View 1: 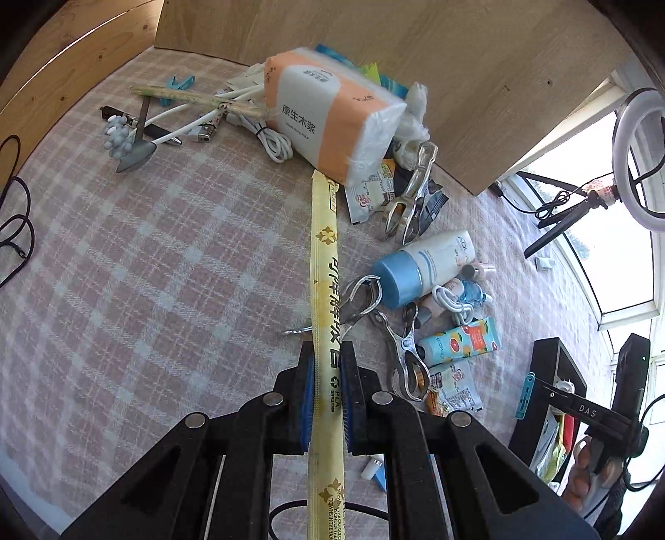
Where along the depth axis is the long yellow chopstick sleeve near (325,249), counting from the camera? 13.6 cm
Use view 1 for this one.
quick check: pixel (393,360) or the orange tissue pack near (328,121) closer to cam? The orange tissue pack near (328,121)
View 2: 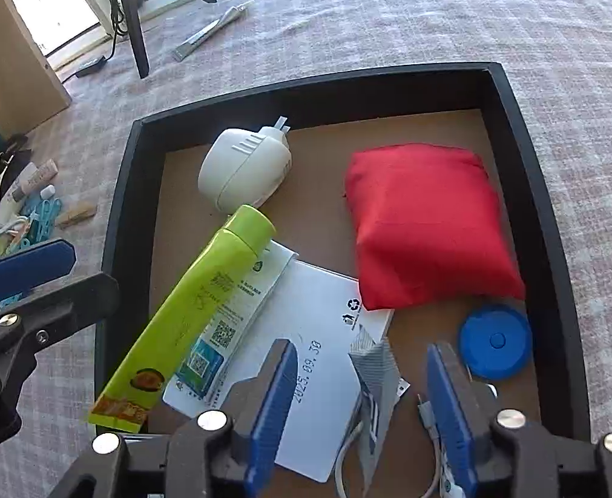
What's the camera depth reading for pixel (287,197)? 29.4 cm
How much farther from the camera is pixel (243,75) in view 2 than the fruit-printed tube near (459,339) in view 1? 15.3 cm
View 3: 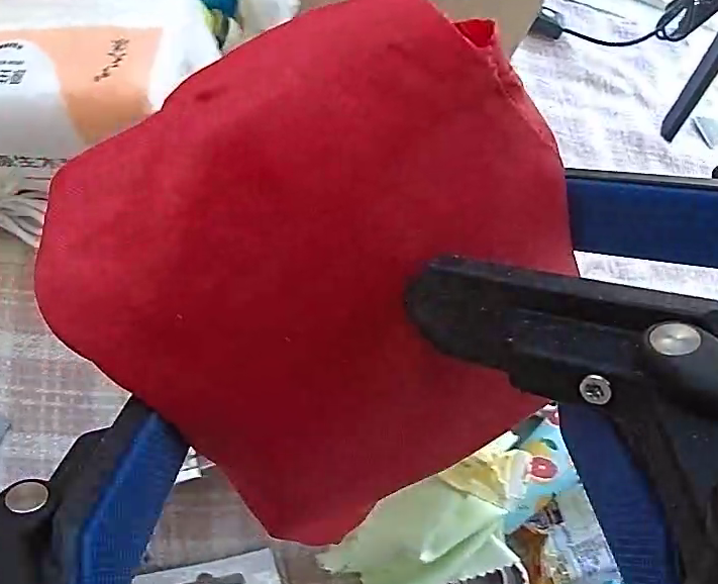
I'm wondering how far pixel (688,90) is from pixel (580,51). 8.5 cm
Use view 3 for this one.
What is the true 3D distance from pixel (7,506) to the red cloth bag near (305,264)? 5.8 cm
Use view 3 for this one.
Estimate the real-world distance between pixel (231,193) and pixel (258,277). 1.4 cm
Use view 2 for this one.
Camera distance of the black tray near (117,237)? 26.9 cm
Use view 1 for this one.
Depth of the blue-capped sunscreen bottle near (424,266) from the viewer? 20.2 cm
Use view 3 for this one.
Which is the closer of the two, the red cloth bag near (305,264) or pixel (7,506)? Pixel (7,506)
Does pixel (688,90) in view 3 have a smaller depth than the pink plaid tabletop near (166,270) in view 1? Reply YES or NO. NO
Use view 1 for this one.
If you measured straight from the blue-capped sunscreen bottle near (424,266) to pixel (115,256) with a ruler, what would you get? 24.8 cm
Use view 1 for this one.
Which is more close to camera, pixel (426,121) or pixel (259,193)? Pixel (259,193)
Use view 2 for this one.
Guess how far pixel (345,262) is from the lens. 26.5 cm
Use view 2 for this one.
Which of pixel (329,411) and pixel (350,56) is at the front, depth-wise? Pixel (329,411)
